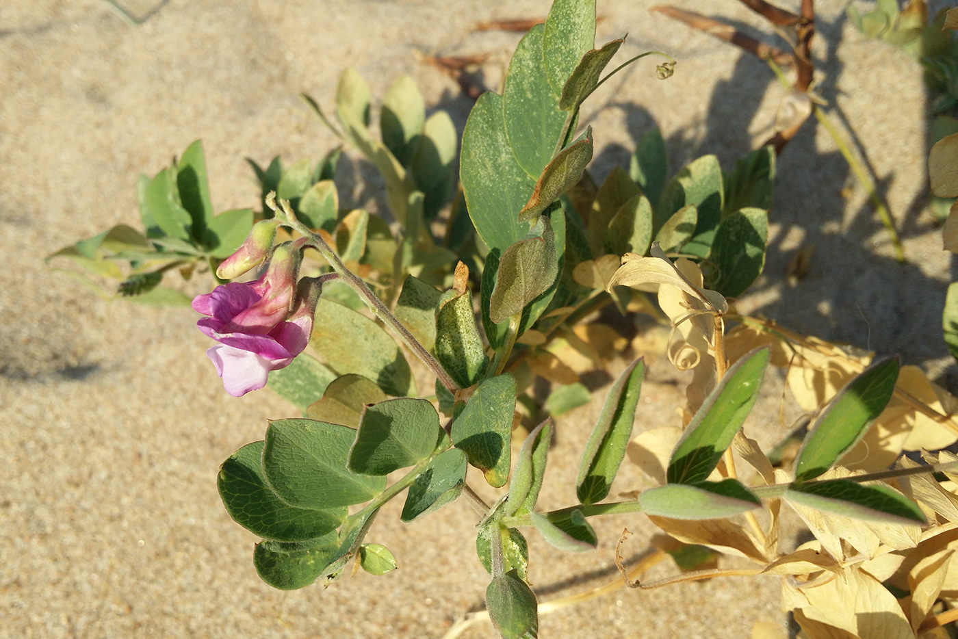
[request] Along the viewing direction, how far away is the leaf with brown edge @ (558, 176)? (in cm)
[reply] 15.8
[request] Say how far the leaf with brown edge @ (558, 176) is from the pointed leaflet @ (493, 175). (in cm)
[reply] 2.8
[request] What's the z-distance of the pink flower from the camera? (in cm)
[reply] 15.4
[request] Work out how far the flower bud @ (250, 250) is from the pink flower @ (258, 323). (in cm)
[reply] 1.3
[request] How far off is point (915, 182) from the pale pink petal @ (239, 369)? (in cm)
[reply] 20.1
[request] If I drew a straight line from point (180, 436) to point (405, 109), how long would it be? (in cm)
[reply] 11.8
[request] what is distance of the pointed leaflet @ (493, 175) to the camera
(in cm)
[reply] 18.3
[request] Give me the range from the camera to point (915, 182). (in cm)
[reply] 25.9
